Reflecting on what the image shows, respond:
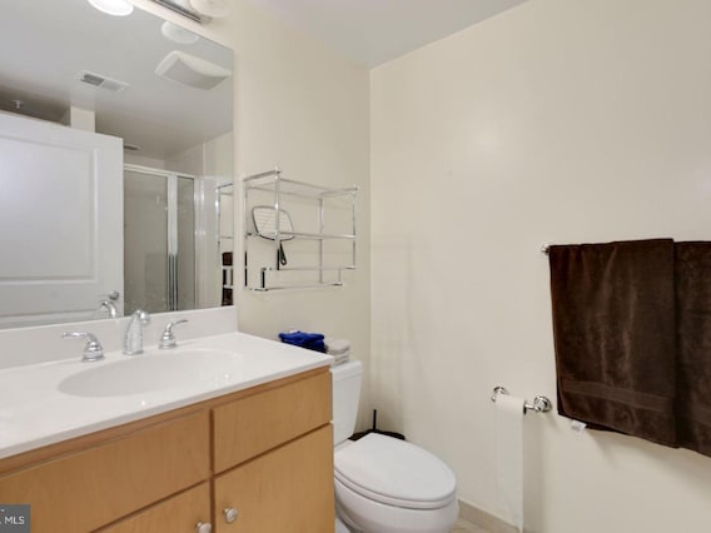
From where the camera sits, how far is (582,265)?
4.47 feet

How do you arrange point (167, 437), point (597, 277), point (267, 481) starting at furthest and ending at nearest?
point (597, 277), point (267, 481), point (167, 437)

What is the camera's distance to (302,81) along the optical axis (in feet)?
5.56

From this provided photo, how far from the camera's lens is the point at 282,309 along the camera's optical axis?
5.26 ft

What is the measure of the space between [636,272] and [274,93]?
1.53 metres

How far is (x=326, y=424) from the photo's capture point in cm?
107

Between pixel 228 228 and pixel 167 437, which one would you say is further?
pixel 228 228

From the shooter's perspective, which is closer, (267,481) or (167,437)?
(167,437)

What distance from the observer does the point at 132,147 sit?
3.95 ft

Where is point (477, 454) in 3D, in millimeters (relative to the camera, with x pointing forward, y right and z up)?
(1658, 543, -842)

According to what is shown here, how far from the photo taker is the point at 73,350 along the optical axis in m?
1.05

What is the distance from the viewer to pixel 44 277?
1.02 m

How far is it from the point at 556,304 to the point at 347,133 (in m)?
1.27

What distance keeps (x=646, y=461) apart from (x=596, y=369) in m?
0.33

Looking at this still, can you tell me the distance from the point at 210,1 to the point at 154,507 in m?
1.50

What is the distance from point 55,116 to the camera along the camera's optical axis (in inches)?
41.2

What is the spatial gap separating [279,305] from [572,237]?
3.96 feet

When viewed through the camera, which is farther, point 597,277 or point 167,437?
point 597,277

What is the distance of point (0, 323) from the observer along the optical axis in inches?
37.5

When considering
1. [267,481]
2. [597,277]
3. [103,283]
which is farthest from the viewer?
[597,277]

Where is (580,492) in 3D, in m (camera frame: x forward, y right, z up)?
(1.40, 0.84, -0.85)

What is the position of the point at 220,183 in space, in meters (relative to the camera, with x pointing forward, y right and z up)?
(1.42, -0.53, 0.33)

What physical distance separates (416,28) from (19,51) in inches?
58.0
